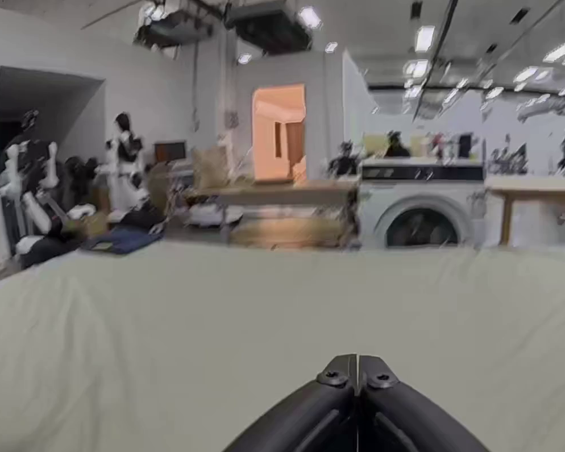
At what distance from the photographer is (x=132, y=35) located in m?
5.320

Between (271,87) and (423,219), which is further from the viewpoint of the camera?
(271,87)

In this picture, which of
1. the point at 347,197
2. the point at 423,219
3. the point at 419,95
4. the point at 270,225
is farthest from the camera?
the point at 419,95

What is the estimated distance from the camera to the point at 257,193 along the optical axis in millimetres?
1696

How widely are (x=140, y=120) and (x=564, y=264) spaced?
599.7cm

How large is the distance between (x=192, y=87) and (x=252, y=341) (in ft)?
21.838

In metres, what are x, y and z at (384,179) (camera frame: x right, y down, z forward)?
(0.445, -0.207, 1.361)

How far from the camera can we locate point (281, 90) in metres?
6.477

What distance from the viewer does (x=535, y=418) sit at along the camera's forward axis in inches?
9.92

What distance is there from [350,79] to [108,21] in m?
5.453

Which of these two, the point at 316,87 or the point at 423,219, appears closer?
the point at 423,219

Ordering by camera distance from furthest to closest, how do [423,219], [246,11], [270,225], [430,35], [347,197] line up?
[430,35] → [246,11] → [270,225] → [347,197] → [423,219]

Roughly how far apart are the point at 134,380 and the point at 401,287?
0.568 meters

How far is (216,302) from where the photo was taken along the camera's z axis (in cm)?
71.2

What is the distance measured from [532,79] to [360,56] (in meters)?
4.715

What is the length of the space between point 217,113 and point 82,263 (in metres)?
5.725

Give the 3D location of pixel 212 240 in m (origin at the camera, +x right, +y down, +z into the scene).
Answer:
(-0.799, 0.167, 3.645)

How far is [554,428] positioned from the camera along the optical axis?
0.226 metres

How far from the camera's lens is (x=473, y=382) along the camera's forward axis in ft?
1.142

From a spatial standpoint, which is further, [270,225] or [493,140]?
[493,140]

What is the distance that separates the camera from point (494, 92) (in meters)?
6.418

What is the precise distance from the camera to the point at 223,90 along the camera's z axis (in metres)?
6.229

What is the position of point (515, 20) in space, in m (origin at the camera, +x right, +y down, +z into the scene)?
(6.231, -5.937, 6.170)
